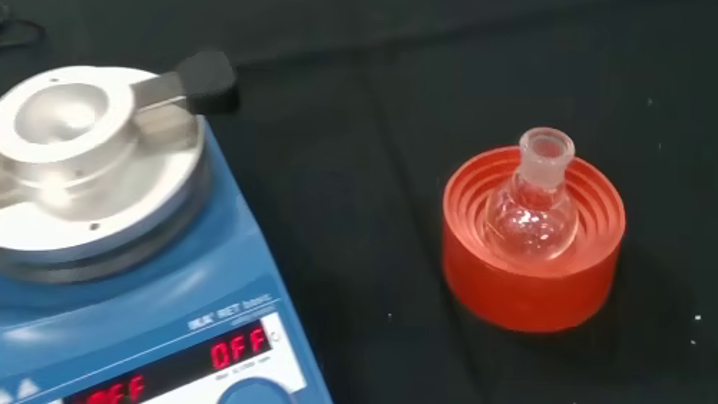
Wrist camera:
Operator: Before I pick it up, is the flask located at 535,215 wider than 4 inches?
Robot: Nope
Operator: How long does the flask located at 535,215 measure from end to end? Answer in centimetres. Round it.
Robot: I'd say 7 centimetres.
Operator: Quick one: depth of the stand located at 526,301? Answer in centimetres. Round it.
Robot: Roughly 46 centimetres from the viewpoint.
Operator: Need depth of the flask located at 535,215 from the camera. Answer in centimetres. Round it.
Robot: The flask located at 535,215 sits about 46 centimetres away.
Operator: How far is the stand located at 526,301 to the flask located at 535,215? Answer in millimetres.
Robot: roughly 45 millimetres
